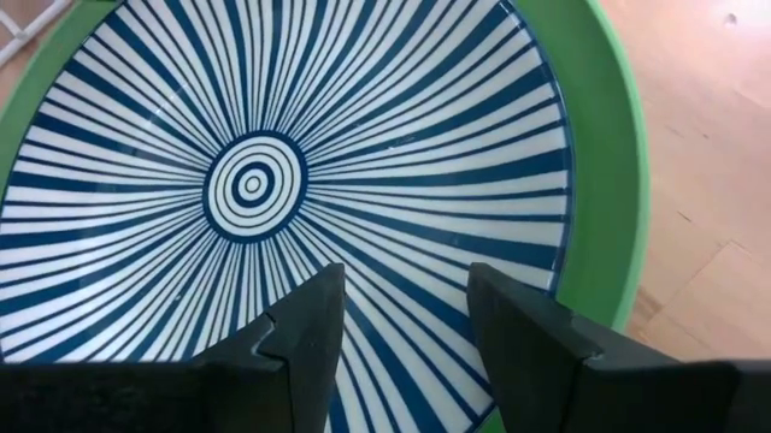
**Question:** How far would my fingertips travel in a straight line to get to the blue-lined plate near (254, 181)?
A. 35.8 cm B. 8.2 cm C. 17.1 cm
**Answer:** B

